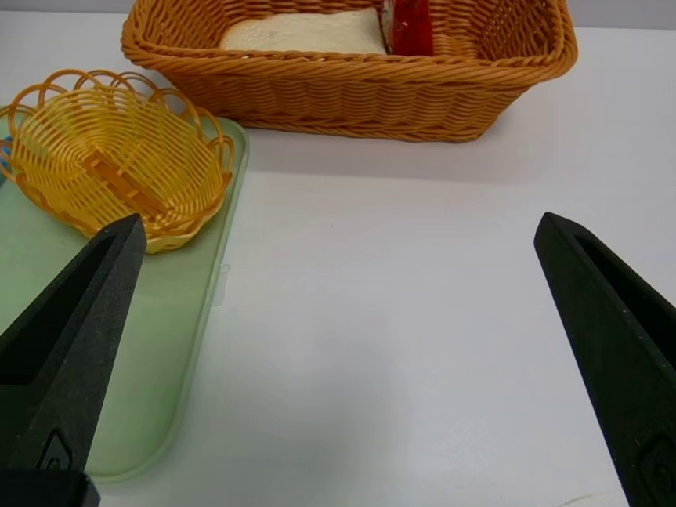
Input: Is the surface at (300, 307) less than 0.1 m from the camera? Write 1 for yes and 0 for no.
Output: 0
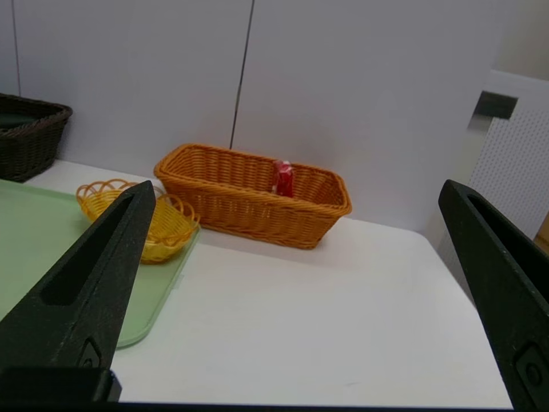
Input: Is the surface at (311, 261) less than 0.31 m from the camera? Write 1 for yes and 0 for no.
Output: 0
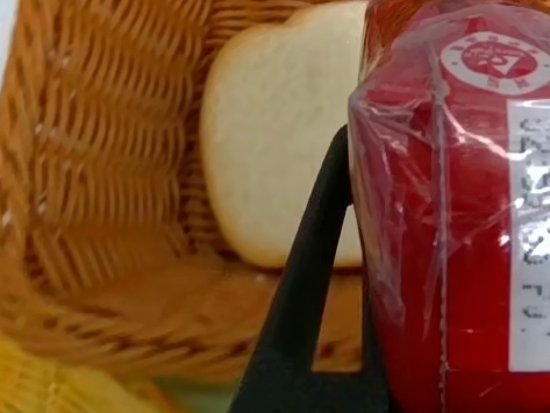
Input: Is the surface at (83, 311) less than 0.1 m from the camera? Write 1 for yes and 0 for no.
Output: 0
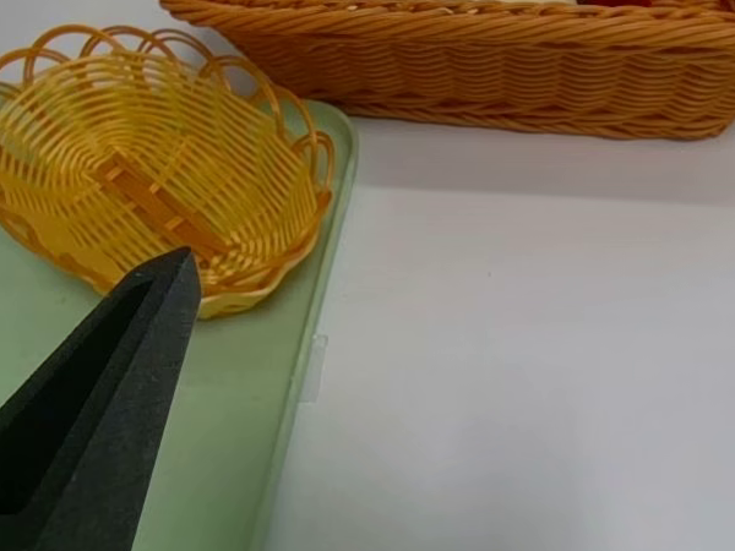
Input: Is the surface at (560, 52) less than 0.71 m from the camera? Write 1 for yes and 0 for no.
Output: 1
